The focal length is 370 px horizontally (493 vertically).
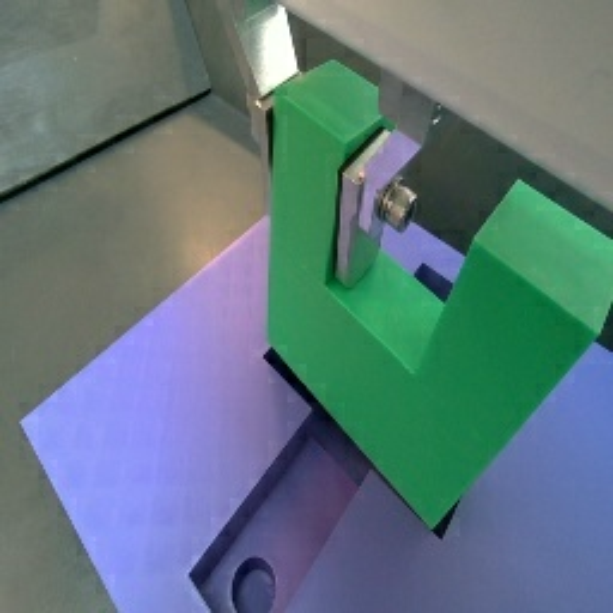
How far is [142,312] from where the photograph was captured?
0.918 ft

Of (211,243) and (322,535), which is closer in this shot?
(322,535)

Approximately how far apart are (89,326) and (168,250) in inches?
3.05

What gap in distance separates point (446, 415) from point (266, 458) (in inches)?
3.23

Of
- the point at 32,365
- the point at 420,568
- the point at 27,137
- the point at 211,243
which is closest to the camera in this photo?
the point at 420,568

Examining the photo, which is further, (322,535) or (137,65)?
(137,65)

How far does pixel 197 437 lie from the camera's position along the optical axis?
0.173 metres

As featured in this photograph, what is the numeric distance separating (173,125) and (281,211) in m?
0.335

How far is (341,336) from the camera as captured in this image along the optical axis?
0.482ft

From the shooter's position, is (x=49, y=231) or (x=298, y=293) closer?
(x=298, y=293)

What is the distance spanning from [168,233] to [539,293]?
0.980 ft

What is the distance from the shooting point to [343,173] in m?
0.112

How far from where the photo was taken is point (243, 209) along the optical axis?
1.139 ft

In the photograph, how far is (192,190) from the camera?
1.181 ft

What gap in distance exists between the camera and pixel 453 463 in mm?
129

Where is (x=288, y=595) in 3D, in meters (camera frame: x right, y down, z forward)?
(-0.005, 0.093, 0.158)

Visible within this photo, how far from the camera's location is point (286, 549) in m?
0.168

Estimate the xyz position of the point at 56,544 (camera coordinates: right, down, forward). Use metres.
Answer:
(-0.129, 0.095, 0.196)

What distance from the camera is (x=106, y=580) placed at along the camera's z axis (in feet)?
0.462

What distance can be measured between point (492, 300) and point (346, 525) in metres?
0.096

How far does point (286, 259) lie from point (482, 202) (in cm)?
22.8

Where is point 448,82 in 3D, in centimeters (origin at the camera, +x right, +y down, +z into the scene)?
(2.8, -3.2, 7.0)

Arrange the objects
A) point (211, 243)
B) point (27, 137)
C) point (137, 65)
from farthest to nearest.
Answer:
point (137, 65) → point (27, 137) → point (211, 243)
